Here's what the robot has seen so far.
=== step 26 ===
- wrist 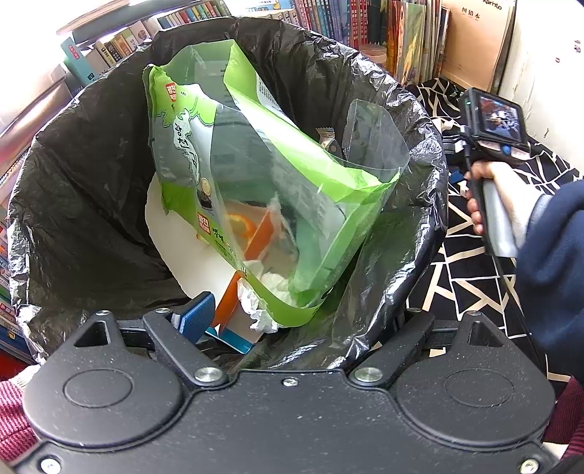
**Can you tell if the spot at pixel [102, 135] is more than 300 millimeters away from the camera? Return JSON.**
{"answer": false}

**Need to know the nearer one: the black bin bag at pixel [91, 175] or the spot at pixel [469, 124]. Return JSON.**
{"answer": "black bin bag at pixel [91, 175]"}

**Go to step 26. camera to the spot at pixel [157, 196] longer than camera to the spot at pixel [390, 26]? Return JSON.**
{"answer": false}

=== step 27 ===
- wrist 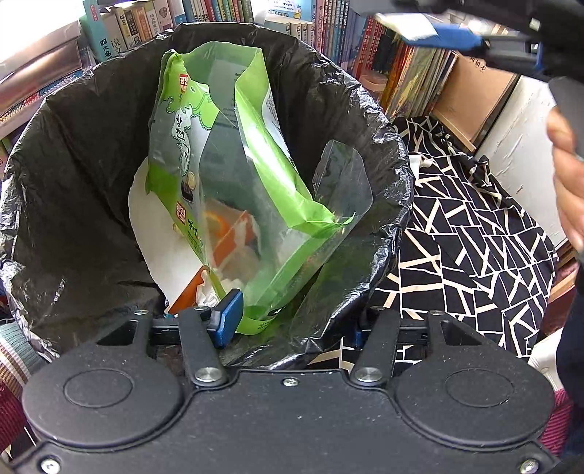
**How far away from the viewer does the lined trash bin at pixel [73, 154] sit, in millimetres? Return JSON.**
{"answer_mm": 182}

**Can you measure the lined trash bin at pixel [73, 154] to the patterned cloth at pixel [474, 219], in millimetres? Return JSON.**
{"answer_mm": 662}

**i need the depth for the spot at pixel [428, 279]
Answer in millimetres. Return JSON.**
{"answer_mm": 389}

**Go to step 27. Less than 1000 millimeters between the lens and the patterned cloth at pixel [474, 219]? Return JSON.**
{"answer": true}

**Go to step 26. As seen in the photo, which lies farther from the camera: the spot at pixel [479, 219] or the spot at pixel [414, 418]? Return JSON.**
{"answer": "spot at pixel [479, 219]"}

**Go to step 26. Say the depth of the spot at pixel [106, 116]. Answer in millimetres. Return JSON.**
{"answer_mm": 186}

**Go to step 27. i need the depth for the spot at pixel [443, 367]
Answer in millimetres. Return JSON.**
{"answer_mm": 59}

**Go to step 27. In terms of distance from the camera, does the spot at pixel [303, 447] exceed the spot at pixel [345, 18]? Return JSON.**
{"answer": false}

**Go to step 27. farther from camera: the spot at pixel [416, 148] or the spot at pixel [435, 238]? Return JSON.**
{"answer": "spot at pixel [416, 148]"}

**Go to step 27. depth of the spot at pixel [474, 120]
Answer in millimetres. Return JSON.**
{"answer_mm": 520}

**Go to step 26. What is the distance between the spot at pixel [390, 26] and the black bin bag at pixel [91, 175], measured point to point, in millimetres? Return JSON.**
{"answer_mm": 558}

